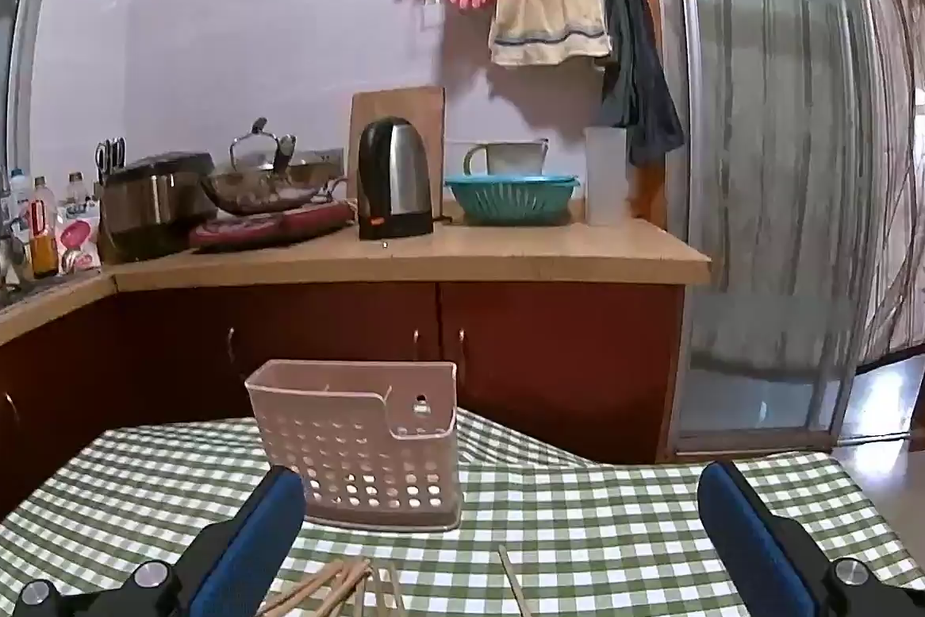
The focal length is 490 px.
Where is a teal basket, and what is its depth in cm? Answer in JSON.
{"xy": [487, 199], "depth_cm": 97.9}
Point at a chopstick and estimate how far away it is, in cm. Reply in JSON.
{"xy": [527, 615], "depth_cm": 32.9}
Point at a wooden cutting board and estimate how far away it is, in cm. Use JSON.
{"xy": [421, 106], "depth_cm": 115.2}
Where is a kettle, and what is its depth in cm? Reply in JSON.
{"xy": [395, 199], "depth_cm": 86.4}
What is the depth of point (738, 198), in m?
1.408
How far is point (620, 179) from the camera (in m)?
0.976
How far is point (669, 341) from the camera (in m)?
0.737
